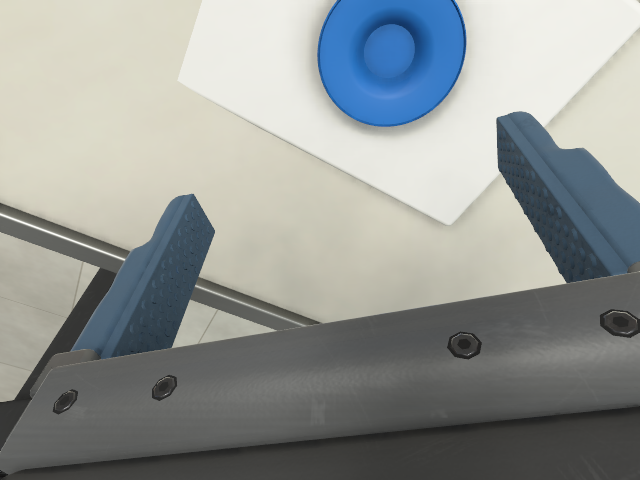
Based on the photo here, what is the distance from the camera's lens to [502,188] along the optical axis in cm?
26.8

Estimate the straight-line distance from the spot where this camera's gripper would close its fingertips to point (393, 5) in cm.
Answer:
9.7

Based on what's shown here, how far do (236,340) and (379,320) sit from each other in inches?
1.04

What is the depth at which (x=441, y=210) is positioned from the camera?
0.891ft

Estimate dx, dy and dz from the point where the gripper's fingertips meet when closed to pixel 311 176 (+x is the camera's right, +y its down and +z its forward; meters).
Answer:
(-0.013, -0.019, 0.114)

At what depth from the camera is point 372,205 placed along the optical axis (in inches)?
11.01

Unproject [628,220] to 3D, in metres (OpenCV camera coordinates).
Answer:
(0.064, -0.004, 0.085)

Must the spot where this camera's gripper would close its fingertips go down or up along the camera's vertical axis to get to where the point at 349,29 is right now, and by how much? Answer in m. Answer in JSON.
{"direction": "up", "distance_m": 0.078}

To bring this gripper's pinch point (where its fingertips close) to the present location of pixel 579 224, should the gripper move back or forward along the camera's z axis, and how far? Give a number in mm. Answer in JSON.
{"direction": "back", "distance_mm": 63}

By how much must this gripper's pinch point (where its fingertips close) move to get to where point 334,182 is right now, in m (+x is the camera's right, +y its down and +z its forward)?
(0.002, -0.016, 0.116)

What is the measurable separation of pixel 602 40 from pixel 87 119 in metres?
0.284

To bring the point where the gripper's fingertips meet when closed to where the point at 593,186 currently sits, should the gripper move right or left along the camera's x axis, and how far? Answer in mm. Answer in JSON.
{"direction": "right", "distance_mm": 57}

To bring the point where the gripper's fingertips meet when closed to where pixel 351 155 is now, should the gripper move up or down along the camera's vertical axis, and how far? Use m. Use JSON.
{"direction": "up", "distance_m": 0.030}

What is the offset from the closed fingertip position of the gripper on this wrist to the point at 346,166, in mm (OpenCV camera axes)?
(9, -24, 104)

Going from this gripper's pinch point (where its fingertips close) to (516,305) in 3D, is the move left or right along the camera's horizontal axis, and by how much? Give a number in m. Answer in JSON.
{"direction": "right", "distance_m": 0.023}

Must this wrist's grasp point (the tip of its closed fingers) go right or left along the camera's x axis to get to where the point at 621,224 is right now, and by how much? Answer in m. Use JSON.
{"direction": "right", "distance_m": 0.055}

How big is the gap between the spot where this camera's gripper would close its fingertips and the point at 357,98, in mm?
83

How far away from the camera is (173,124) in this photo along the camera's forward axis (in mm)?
247

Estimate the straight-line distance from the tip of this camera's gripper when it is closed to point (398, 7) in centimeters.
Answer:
9.7

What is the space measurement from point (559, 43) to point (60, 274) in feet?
5.526
